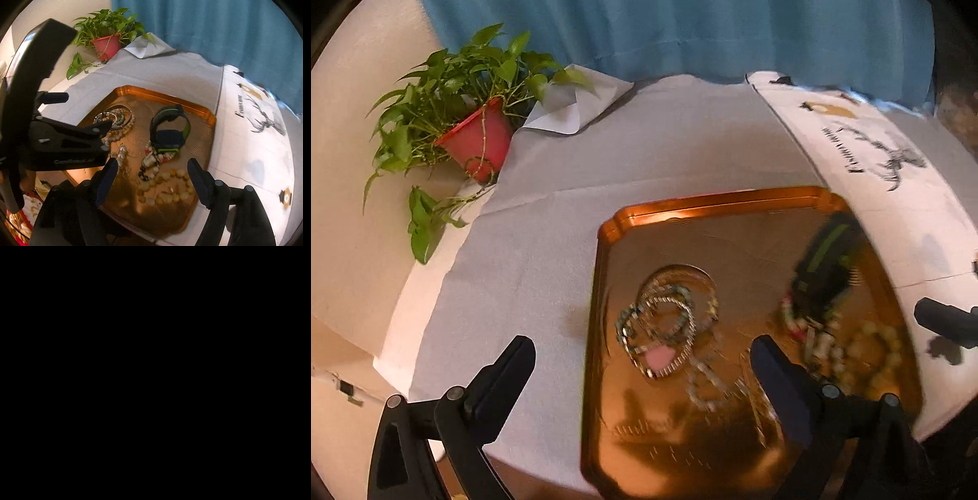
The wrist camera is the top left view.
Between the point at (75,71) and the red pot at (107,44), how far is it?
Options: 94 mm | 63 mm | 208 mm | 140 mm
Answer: 208 mm
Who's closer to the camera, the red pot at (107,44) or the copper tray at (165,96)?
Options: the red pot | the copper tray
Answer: the copper tray
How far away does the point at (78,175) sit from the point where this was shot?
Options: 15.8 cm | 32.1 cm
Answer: 15.8 cm
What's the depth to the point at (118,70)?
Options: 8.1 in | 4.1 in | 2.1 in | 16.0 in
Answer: 16.0 in
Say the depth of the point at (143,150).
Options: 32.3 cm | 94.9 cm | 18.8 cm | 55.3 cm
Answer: 18.8 cm
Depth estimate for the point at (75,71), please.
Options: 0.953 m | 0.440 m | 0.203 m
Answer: 0.440 m
